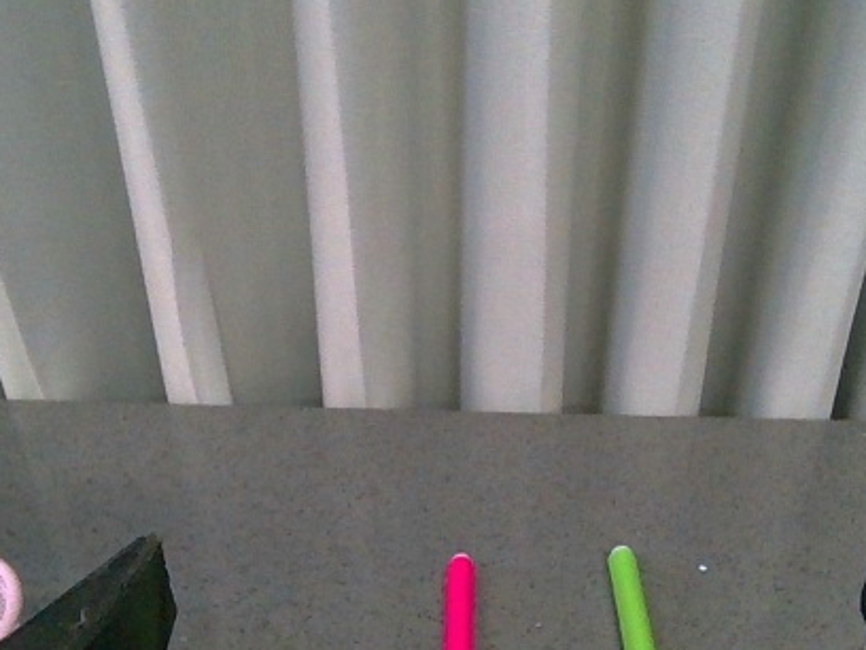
From the wrist cam's viewpoint, getting the tool on the pink pen means going down.
The picture puts the pink pen at a depth of 0.440 meters.
